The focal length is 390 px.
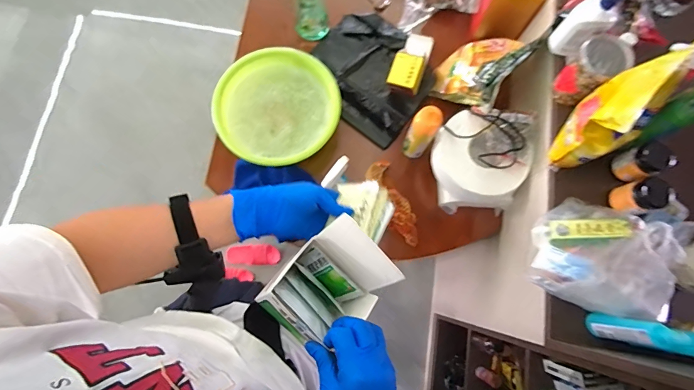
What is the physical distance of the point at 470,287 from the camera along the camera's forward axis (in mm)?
1295

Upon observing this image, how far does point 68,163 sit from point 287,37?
1.504m

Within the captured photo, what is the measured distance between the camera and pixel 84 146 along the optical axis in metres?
2.005

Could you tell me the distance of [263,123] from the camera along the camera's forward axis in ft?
3.493

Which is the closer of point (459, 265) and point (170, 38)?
point (459, 265)

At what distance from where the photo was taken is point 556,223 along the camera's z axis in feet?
2.642

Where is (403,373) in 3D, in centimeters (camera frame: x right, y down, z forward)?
(24.0, 75.3, 163.8)

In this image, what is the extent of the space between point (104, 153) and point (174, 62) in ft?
1.993

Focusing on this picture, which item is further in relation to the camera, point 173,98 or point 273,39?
point 173,98

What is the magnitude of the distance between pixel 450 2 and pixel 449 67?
21.5 cm

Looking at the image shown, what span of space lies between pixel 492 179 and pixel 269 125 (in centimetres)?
60.0

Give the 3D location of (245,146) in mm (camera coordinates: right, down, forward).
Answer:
(-272, -130, 1034)

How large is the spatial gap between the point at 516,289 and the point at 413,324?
73.3cm

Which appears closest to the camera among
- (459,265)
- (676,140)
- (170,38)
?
(676,140)

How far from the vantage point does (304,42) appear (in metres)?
1.213

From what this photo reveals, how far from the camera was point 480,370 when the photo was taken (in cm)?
116.3

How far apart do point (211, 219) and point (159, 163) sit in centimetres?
191.4

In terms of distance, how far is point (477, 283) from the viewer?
1250 millimetres

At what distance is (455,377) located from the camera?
143.6 cm

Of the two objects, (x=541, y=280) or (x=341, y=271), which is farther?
(x=541, y=280)

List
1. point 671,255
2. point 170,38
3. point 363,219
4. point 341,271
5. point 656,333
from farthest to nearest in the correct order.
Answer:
point 170,38
point 671,255
point 656,333
point 363,219
point 341,271

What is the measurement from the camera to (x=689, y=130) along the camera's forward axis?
0.971m

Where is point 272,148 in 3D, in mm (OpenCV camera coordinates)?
(-201, -125, 1041)
